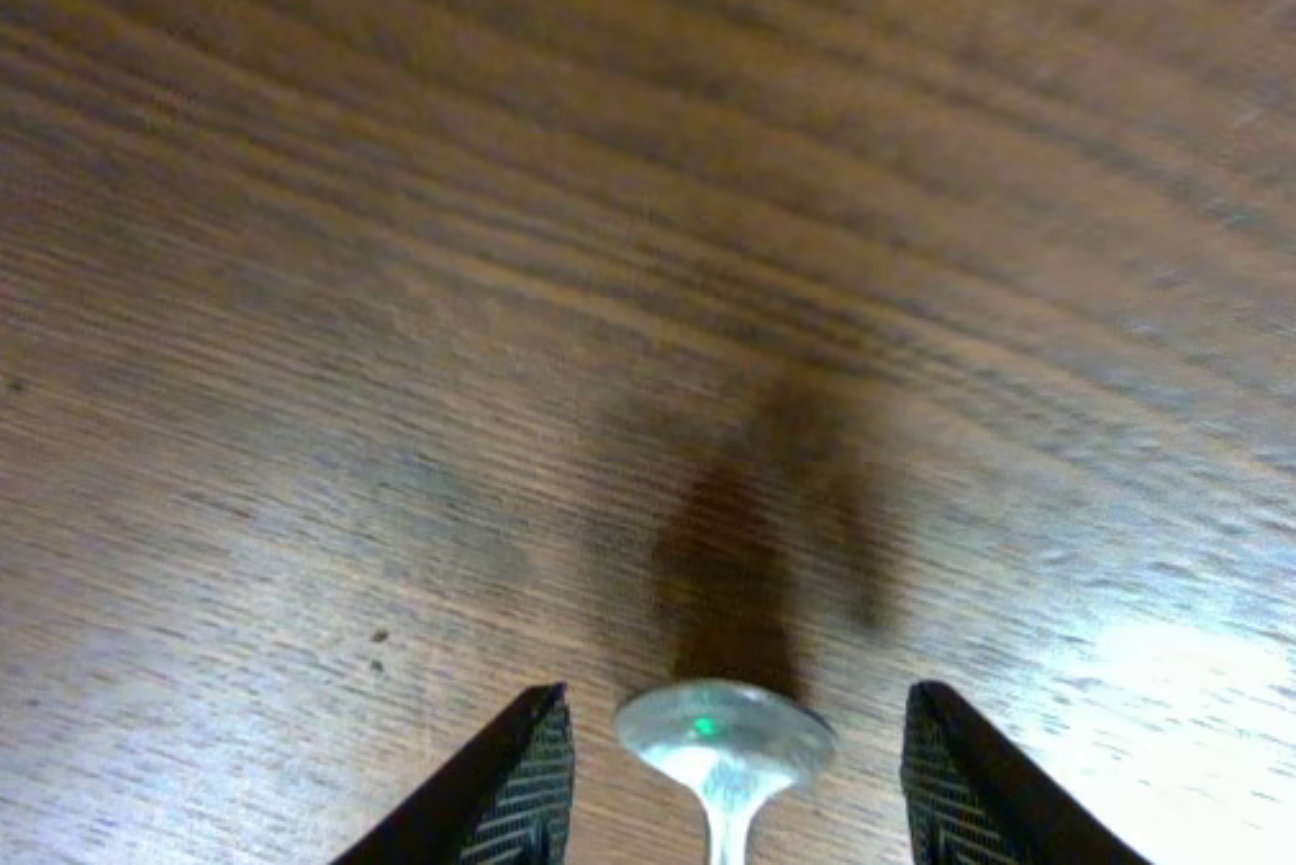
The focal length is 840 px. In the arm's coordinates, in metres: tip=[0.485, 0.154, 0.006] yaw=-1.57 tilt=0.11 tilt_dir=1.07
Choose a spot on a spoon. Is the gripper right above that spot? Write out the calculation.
Spoon: pixel (722, 735)
Spot straight below the gripper: (747, 650)
Gap right in the image ≈ -0.002 m
Gap up in the image ≈ -0.008 m
Image right, in the arm's axes = (cos(yaw), sin(yaw)) = (cos(-1.57), sin(-1.57)) = (0.001, -1.000)
Image up, in the arm's axes = (-sin(yaw), cos(yaw)) = (1.000, 0.001)
Move = gap right × image right + gap up × image up = -0.002 × (0.001, -1.000) + (-0.008) × (1.000, 0.001) = (-0.008, 0.002) m
New position = tip + move = (0.485, 0.154) + (-0.008, 0.002) = (0.477, 0.156) m
Distance to move = √((-0.008)² + 0.002²) = 0.008 m
Lined up (within 0.02 m)? 0.008 < 0.02, so yes
